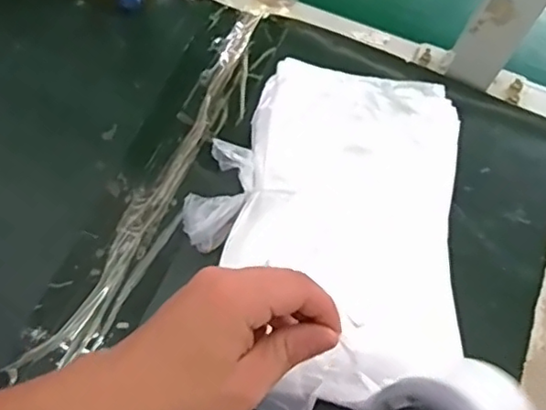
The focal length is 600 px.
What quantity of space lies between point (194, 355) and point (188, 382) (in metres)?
0.01

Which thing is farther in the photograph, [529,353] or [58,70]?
[58,70]

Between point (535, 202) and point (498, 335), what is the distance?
0.405 feet

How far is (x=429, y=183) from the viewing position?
45.6 cm

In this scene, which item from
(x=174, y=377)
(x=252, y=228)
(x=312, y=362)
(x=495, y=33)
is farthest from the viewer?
(x=495, y=33)

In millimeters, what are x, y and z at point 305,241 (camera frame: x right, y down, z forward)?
(21, 25, 430)

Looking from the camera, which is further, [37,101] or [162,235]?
[37,101]

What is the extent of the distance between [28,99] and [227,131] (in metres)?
0.18

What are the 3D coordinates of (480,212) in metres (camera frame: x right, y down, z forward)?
(0.166, 0.006, 0.514)

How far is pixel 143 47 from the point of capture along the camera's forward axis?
1.812 ft

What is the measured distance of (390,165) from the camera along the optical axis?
1.483ft

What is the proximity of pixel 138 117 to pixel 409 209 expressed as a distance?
24.2cm

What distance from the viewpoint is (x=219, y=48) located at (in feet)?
1.84

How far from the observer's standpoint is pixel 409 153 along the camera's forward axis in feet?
1.50

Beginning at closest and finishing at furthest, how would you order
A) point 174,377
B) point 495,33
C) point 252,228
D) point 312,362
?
point 174,377
point 312,362
point 252,228
point 495,33

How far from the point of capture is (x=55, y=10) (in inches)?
21.73

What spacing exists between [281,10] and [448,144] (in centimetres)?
21.9

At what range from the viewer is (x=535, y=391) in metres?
0.46

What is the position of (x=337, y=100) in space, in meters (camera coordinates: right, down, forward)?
(0.046, -0.079, 0.458)

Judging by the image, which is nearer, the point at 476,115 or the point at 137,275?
the point at 137,275

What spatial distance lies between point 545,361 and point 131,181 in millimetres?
342

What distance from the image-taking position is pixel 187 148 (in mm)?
503

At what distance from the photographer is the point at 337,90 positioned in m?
0.46
